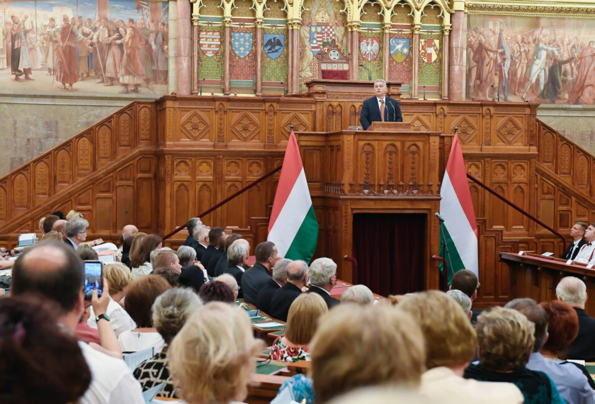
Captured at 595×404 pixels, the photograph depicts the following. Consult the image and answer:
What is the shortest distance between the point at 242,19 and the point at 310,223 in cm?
716

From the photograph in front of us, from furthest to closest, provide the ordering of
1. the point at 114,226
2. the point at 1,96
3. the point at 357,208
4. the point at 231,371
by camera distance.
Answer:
1. the point at 1,96
2. the point at 114,226
3. the point at 357,208
4. the point at 231,371

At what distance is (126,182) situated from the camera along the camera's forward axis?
43.0 feet

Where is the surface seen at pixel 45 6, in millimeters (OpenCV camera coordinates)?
(-5307, -4120, 15578)

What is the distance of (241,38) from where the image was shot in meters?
16.5

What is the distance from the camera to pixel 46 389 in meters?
1.84

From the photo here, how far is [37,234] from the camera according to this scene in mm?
12578

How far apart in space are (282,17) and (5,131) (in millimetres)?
6502

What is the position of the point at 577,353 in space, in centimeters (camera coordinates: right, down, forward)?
(217, 117, 571)

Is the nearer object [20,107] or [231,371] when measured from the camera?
[231,371]

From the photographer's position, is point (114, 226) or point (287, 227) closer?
point (287, 227)

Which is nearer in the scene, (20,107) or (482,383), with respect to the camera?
(482,383)

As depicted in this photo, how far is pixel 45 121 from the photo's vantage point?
51.5 feet

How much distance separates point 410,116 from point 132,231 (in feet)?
18.0

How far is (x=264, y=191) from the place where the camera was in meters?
12.7

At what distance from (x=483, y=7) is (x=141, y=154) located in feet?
29.9

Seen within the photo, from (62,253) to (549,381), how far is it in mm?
2239

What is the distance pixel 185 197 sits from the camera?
12523 millimetres

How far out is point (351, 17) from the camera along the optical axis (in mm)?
16719

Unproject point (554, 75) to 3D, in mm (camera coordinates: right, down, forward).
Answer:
(6187, -3038, 17766)

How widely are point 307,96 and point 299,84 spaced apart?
10.7 ft

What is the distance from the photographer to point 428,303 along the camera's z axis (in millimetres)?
2971

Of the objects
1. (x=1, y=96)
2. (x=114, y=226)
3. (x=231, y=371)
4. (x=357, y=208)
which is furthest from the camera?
(x=1, y=96)
